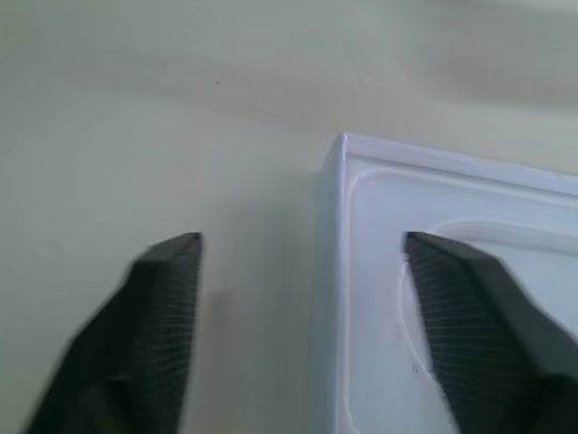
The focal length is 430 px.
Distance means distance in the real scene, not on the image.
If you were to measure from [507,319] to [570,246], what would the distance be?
108 millimetres

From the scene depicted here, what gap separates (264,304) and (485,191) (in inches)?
3.46

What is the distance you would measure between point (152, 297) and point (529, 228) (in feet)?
0.434

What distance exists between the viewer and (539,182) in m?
0.158

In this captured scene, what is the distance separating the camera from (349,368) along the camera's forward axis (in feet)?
0.385

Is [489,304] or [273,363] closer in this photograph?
[489,304]

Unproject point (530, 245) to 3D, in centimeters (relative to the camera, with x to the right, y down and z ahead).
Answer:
(8.3, 1.0, 14.9)

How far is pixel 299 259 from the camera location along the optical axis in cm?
13.4

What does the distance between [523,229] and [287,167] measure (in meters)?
0.083

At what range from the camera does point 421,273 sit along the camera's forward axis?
0.096 m

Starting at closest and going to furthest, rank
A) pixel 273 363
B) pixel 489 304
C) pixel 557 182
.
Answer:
pixel 489 304 < pixel 273 363 < pixel 557 182

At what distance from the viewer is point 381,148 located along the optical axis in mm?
149

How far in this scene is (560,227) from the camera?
0.152 meters

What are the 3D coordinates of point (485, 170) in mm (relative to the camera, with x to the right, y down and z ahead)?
(70, -17, 155)

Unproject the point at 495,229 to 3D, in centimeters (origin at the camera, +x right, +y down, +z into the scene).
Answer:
(6.9, 0.4, 14.6)

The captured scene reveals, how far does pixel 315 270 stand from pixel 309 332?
20 mm

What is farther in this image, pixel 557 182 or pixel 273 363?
pixel 557 182

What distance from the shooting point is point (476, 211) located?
0.484 feet

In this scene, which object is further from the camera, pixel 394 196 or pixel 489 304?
pixel 394 196

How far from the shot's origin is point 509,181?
15.5cm

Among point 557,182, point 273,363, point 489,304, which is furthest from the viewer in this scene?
point 557,182

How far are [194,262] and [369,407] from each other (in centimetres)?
6.1

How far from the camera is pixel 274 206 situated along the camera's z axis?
5.56 inches
